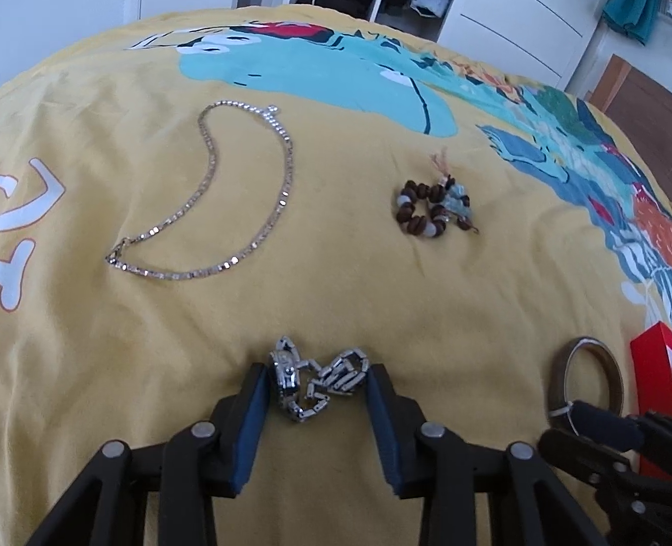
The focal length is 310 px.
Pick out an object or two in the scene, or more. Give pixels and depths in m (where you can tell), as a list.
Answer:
- crumpled silver watch (310, 384): 0.102 m
- silver chain necklace (285, 174)
- brown bead bracelet (416, 224)
- bangle (616, 380)
- yellow bedspread (399, 295): 0.135 m

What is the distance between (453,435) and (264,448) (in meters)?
0.06

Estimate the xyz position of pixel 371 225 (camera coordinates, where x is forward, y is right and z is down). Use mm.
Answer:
(155, 18, -24)

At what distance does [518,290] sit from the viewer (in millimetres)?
161

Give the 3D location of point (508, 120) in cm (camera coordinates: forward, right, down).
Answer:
(38.5, 27.2, -24.1)

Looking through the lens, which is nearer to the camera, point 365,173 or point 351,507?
point 351,507

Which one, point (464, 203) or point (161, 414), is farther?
point (464, 203)

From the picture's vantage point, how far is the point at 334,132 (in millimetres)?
197

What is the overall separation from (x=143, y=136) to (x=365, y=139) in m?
0.15

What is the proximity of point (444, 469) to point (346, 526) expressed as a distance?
44 mm

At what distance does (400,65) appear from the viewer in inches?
16.07

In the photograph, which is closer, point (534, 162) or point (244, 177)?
point (244, 177)

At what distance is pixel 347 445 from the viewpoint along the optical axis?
0.307 ft

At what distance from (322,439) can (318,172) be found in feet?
0.45

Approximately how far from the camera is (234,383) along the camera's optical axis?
96 millimetres

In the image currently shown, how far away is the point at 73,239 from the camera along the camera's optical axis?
10.4 cm

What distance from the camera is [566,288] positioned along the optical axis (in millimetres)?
177

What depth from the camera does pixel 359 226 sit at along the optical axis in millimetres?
152
